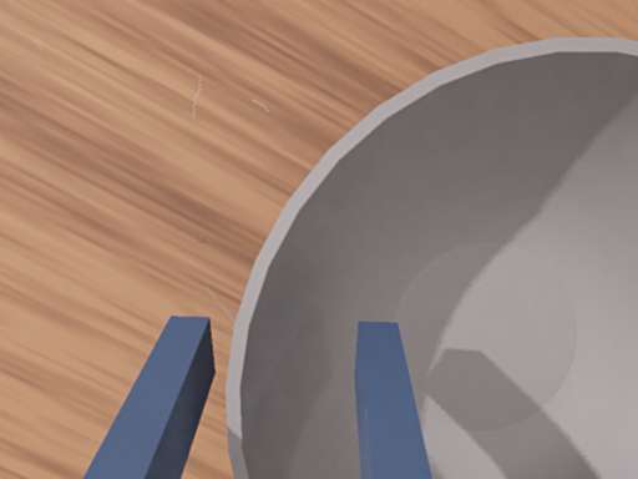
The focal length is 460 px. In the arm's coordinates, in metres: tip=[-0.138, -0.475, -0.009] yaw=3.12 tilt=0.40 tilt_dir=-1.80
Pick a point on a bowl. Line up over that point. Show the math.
Bowl: pixel (467, 272)
Going straight down, the gripper lands at: (285, 341)
Gap right in the image ≈ 0.060 m
Gap up in the image ≈ 0.017 m
Image right, in the arm's axes = (cos(yaw), sin(yaw)) = (cos(3.12), sin(3.12)) = (-1.000, 0.022)
Image up, in the arm's axes = (-sin(yaw), cos(yaw)) = (-0.022, -1.000)
Move = gap right × image right + gap up × image up = 0.060 × (-1.000, 0.022) + 0.017 × (-0.022, -1.000) = (-0.060, -0.016) m
Goal = tip + move = (-0.138, -0.475) + (-0.060, -0.016) = (-0.198, -0.491) m
Distance to move = √((-0.060)² + (-0.016)²) = 0.062 m
Lined up before moving (within 0.02 m)? 0.062 ≥ 0.02, so no
